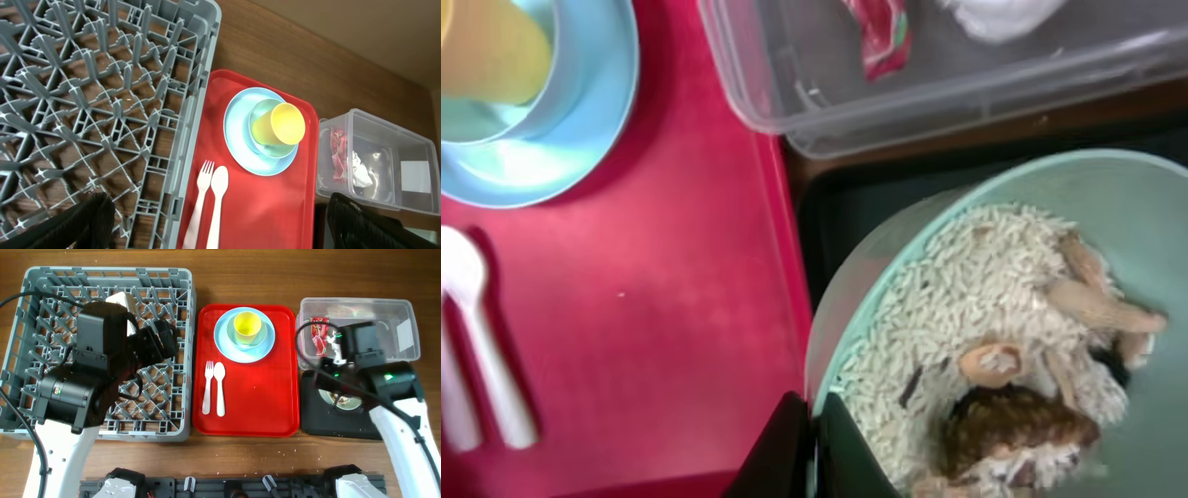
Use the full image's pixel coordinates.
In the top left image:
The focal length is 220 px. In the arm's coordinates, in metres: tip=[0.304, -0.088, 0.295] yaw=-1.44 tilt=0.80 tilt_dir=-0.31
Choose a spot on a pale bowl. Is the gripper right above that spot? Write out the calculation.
Pale bowl: pixel (257, 113)
Where the gripper would land: (146, 187)
Offset right in the picture ≈ 0.192 m
Offset up in the picture ≈ 0.140 m
Picture right, in the arm's axes = (cos(yaw), sin(yaw)) = (cos(-1.44), sin(-1.44)) = (0.130, -0.991)
Picture up, in the arm's axes = (-sin(yaw), cos(yaw)) = (0.991, 0.130)
Move = offset right * picture right + offset up * picture up = 0.192 * (0.130, -0.991) + 0.140 * (0.991, 0.130) = (0.164, -0.172) m
New position = tip + move = (0.304, -0.088) + (0.164, -0.172) = (0.468, -0.260) m
Length of the move = sqrt(0.164^2 + (-0.172)^2) = 0.238 m
Lined up (within 0.02 m)? 0.238 >= 0.02, so no
